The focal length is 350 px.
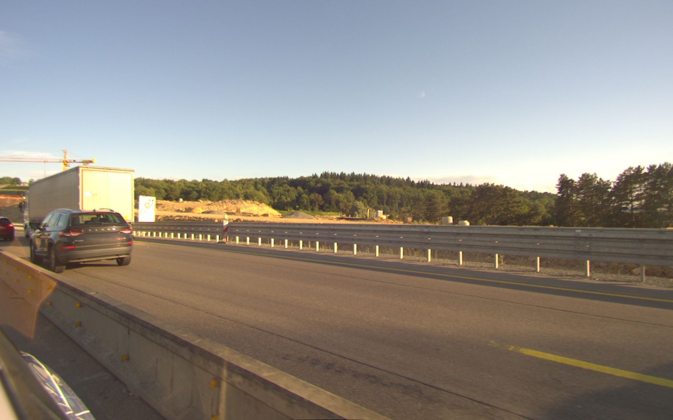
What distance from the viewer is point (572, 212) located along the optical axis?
7812 centimetres

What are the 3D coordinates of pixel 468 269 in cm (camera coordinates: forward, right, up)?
(896, 352, -152)

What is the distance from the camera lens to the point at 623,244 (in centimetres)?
752

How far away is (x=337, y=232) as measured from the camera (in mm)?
13418

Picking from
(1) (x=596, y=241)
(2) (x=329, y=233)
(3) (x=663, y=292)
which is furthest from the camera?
(2) (x=329, y=233)

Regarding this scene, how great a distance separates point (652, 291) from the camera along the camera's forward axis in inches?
251

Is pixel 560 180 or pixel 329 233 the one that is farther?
pixel 560 180

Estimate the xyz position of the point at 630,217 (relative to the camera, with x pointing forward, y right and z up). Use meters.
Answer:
(67.16, 57.45, -1.64)

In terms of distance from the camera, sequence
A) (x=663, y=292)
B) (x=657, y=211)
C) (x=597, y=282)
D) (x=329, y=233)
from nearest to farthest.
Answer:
(x=663, y=292)
(x=597, y=282)
(x=329, y=233)
(x=657, y=211)

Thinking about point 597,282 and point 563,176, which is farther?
point 563,176

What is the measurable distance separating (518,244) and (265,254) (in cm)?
845

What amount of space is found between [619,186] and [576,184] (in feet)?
30.4

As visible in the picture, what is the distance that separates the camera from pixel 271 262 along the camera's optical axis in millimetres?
10657

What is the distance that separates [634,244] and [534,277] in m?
2.07

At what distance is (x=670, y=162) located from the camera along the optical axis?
212 feet

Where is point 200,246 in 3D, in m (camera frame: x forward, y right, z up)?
(17.06, -6.40, -1.80)

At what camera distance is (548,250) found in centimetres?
851

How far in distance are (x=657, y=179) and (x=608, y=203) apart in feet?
27.5

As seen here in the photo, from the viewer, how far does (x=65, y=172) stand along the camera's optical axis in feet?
63.4

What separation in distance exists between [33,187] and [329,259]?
2592 cm

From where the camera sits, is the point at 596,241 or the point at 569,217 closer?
the point at 596,241

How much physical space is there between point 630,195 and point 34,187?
89.0m

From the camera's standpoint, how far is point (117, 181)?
58.0 ft
